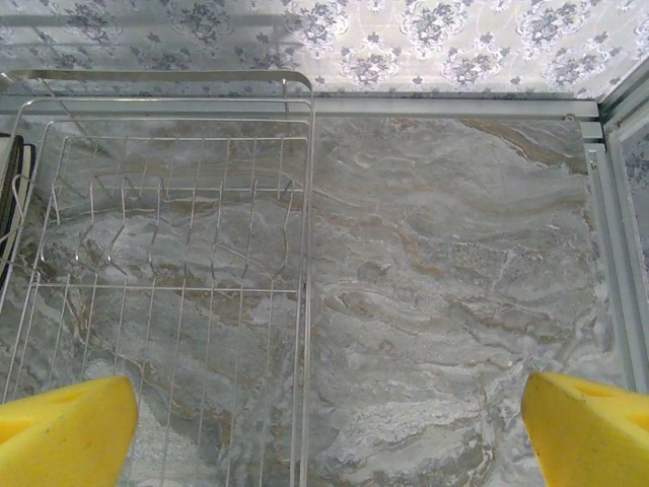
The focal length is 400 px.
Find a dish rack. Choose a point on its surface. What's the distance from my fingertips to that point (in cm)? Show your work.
Where the fingertips would meet: at (330, 393), depth ≈ 9.3 cm
Dish rack: at (158, 269), depth ≈ 42.9 cm
Ahead = object depth − fingertip depth = 42.9 − 9.3 = 33.6 cm
Right of the fingertips ≈ -18.3 cm
Down from the fingertips ≈ -0.8 cm
Distance = √(ahead² + right² + down²) = √(33.6² + (-18.3)² + (-0.8)²) = 38.3 cm
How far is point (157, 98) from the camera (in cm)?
48.5
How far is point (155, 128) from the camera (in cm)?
47.6
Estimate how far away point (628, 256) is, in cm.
43.7
